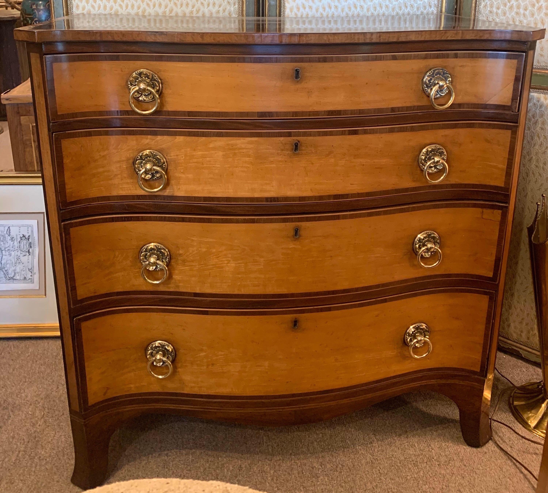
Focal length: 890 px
From where this photo was taken, how far away is the second drawer at 281,161 in centimetres? Roughly is fine.

190

Give me the depth of the top drawer at 278,84. Answer in centimetres. Roughly is fine.

184

What length does the third drawer at 280,251 have in centimetres? Roughly is fine.

96

Guess the length of the top drawer at 278,84. Answer in centimetres. Roughly is fine.

98

Measure the bottom drawer at 279,345 for me, longest side. Answer in centimetres. Roughly is fine.

94

So how long's the second drawer at 281,161 in centimetres? Roughly is fine.

97

